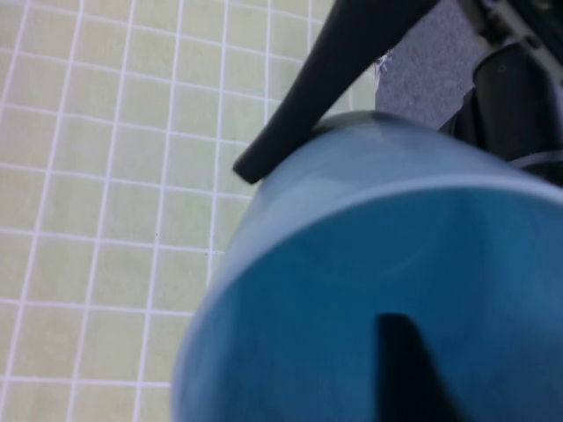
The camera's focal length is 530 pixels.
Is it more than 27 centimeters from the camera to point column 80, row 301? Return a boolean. True
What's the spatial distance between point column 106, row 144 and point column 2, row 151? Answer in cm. Roughly 7.4 centimeters
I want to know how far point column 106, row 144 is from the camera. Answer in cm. Roughly 42.4 centimeters
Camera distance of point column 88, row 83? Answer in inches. Roughly 17.2 inches
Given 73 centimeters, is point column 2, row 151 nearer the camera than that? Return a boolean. True
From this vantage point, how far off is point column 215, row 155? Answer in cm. Roughly 45.0 centimeters
